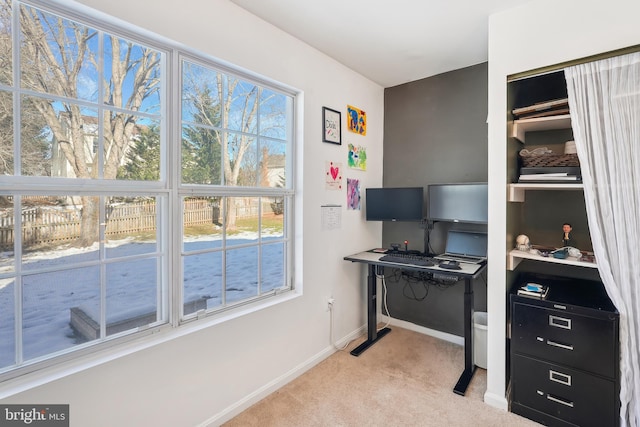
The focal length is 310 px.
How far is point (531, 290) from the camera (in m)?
2.031
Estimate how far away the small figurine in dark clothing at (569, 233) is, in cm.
229.1
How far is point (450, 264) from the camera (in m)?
2.398
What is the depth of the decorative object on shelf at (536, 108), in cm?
207.2
